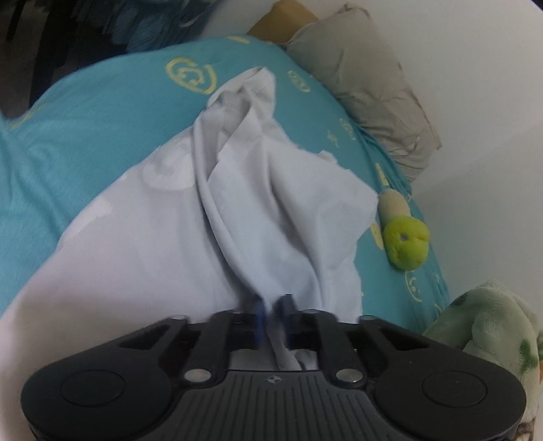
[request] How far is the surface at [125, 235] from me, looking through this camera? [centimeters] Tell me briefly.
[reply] The surface at [125, 235] has a depth from the camera of 13.0 cm.
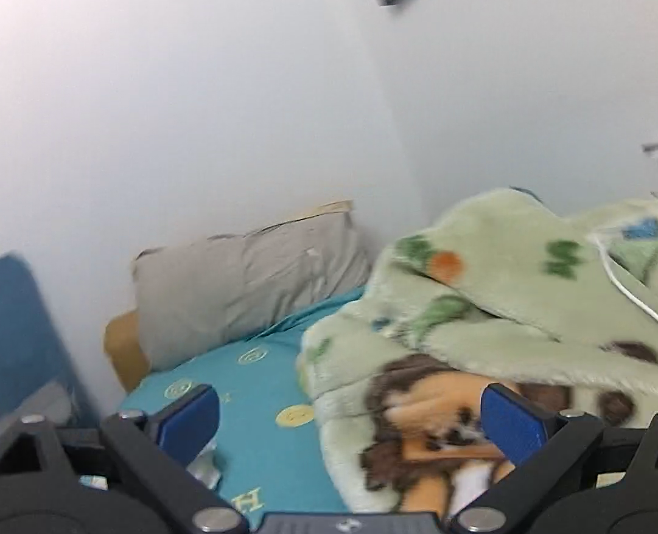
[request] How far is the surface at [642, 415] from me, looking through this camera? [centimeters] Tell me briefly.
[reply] The surface at [642, 415] has a depth from the camera of 18.1 cm.
